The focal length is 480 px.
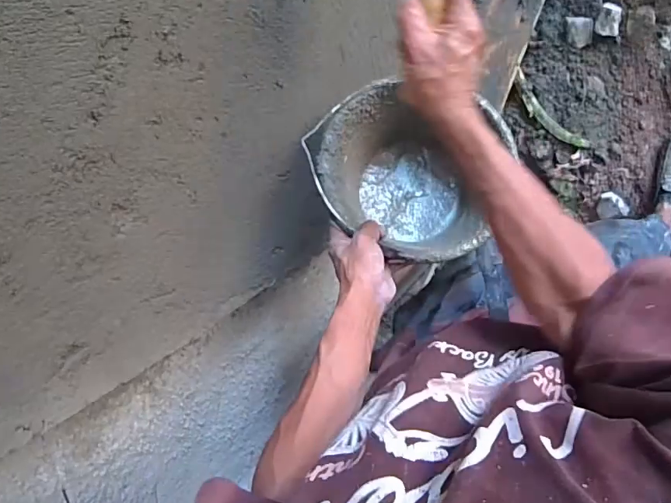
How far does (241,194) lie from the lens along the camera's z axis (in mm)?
603

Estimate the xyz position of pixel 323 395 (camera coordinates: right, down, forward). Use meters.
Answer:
(-0.015, 0.143, 0.463)

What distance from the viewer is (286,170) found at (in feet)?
2.187

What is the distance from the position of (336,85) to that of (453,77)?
0.314 meters

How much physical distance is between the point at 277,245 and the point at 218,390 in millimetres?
371

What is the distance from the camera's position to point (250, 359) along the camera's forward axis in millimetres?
1006

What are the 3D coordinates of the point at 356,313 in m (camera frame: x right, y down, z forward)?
(0.022, 0.066, 0.509)

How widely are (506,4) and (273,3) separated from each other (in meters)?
0.803

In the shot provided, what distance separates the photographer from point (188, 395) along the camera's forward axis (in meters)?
0.820

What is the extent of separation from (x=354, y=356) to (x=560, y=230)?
0.799ft

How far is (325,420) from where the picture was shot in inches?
17.79

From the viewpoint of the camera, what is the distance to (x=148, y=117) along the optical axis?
405mm

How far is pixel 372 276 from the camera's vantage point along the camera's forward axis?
52.0 centimetres

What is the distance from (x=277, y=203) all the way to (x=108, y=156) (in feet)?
1.098

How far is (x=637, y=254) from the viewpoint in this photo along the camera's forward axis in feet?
2.246

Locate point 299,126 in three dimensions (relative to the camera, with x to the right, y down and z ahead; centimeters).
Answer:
(-5.0, -16.8, 63.5)

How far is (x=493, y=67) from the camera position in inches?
41.74
